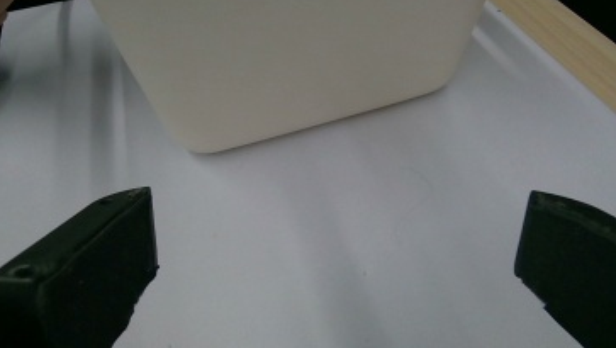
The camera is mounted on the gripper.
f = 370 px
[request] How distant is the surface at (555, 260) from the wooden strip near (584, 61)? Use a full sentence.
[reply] distance from the wooden strip near (584, 61) to the surface at (555, 260) is roughly 35.9 centimeters
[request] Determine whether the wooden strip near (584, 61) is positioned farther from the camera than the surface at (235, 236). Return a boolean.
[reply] true
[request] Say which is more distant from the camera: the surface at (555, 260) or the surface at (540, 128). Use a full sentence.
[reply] Between the surface at (555, 260) and the surface at (540, 128), the greater distance from the camera belongs to the surface at (540, 128).
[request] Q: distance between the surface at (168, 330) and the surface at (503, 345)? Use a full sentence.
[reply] The surface at (503, 345) lies at a distance from the surface at (168, 330) of about 19.5 centimeters.
